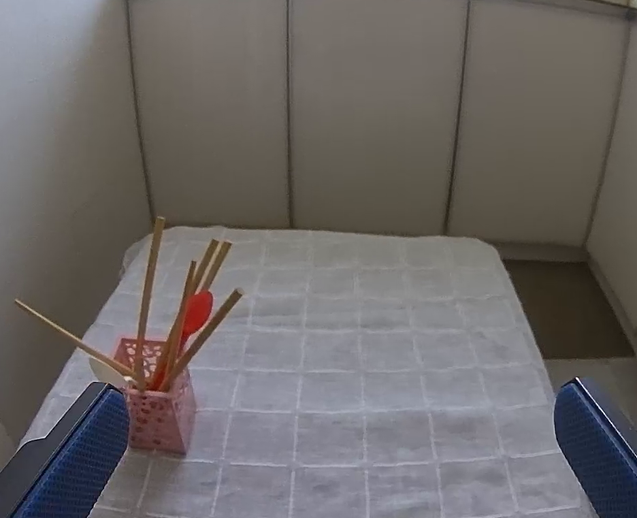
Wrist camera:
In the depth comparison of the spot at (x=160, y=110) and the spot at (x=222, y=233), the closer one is the spot at (x=222, y=233).
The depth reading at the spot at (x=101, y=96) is 0.889 m.
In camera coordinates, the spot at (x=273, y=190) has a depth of 1.223 m.
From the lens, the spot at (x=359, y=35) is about 0.984 m away.
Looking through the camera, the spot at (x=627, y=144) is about 0.827 m away.
